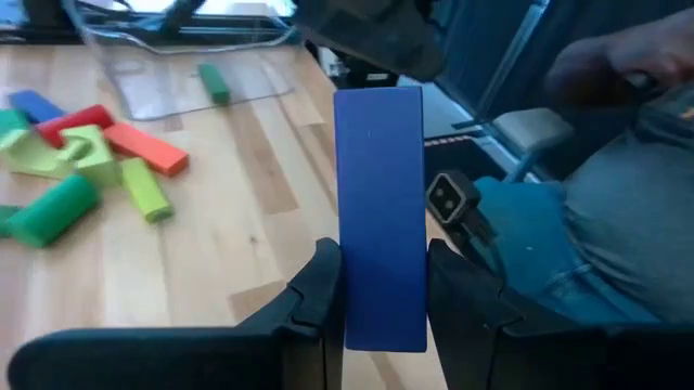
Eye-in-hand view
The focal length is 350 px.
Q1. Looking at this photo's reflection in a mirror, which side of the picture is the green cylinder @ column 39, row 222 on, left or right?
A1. Right.

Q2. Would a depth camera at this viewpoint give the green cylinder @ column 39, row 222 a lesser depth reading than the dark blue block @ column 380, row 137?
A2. No.

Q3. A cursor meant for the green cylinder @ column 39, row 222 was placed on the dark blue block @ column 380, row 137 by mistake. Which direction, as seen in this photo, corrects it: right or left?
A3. Left.

